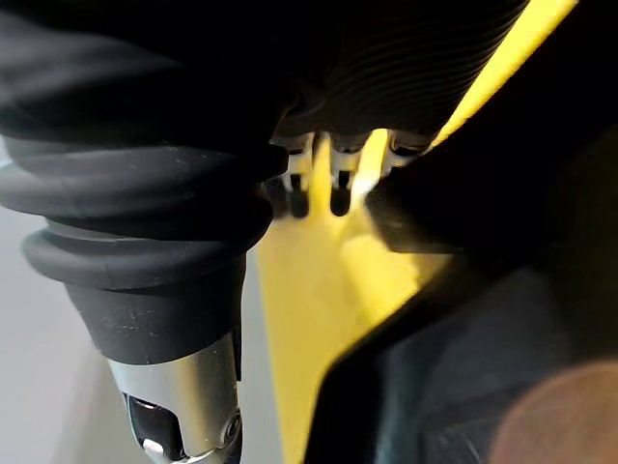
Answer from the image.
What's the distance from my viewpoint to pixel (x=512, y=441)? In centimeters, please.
13.2
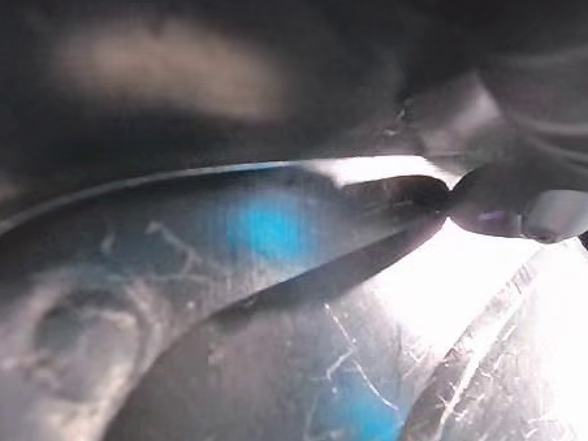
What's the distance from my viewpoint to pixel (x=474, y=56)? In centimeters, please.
6.5
